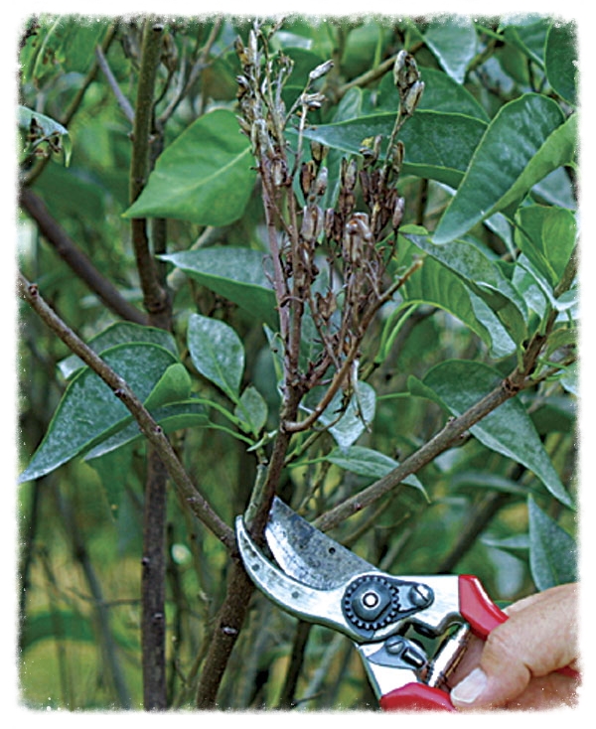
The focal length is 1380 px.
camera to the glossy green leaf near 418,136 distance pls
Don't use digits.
fifty-eight centimetres

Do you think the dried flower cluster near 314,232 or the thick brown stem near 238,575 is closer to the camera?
the dried flower cluster

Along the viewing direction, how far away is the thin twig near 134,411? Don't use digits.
fifty-six centimetres

